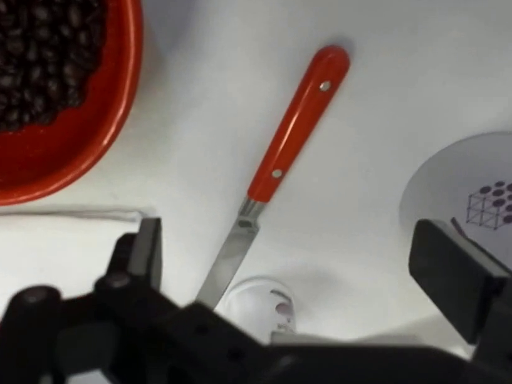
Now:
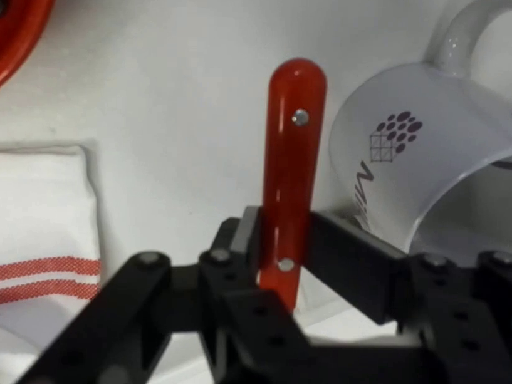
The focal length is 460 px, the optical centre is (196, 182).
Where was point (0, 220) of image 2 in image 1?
[65, 274]
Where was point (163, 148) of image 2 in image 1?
[216, 216]
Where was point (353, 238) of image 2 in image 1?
on the gripper
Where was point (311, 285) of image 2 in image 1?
hidden
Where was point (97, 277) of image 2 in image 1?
hidden
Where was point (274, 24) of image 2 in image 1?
[327, 113]
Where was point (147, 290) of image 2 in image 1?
on the gripper
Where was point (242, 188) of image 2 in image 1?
[289, 255]
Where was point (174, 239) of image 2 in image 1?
[223, 296]
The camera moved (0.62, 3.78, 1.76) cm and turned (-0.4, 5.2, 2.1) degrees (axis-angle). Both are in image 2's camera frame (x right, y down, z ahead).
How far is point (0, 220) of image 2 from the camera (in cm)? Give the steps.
In image 1: (65, 274)
Lens distortion: small
Corrected for the turn = (65, 274) rotated by (0.4, -5.2, -2.1) degrees = (22, 279)
Shift in y = 279 − 220 = 59 px
Pixels from centre = 279 − 182 = 97 px
Depth = (focal length × move down − pixels from centre × move ahead) ÷ shift = (460 × 3.78 − 97 × 1.76) ÷ 59 = (1738.8 − 170.72) ÷ 59 = 1568.08 ÷ 59 = 26.6 cm
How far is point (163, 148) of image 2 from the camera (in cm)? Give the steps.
In image 1: (216, 216)
Lens distortion: small
Corrected for the turn = (216, 216) rotated by (0.4, -5.2, -2.1) degrees = (175, 213)
Shift in y = 213 − 148 = 65 px
Pixels from centre = 213 − 182 = 31 px
Depth = (focal length × move down − pixels from centre × move ahead) ÷ shift = (460 × 3.78 − 31 × 1.76) ÷ 65 = (1738.8 − 54.56) ÷ 65 = 1684.24 ÷ 65 = 25.9 cm
